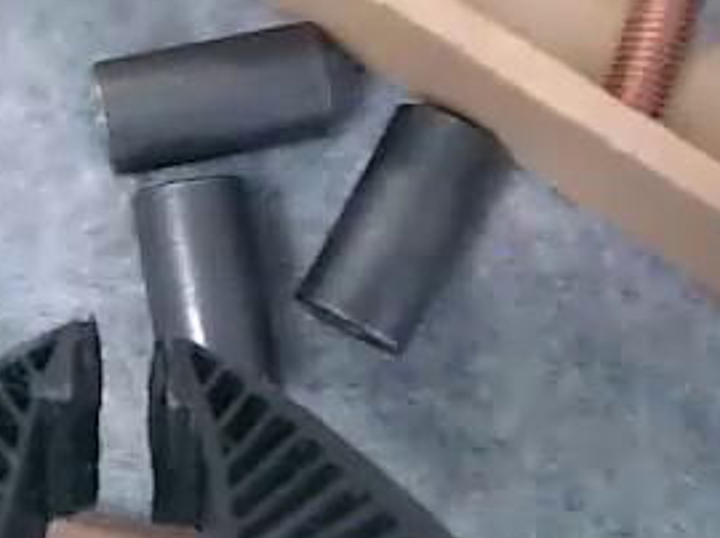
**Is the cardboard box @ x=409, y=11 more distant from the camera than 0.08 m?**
Yes

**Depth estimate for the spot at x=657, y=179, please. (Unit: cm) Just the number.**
16.0

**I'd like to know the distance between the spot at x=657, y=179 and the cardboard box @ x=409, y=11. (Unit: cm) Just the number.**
3.9

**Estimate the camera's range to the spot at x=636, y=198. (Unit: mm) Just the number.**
174

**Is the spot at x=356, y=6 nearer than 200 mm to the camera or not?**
Yes

